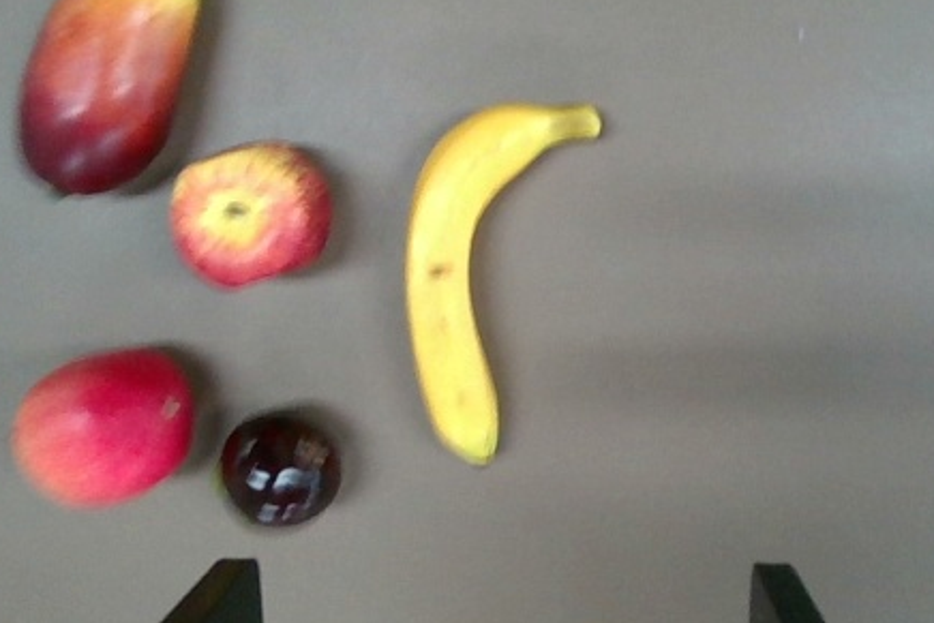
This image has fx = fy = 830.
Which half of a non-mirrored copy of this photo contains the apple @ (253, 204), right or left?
left
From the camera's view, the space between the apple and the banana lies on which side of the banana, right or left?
left
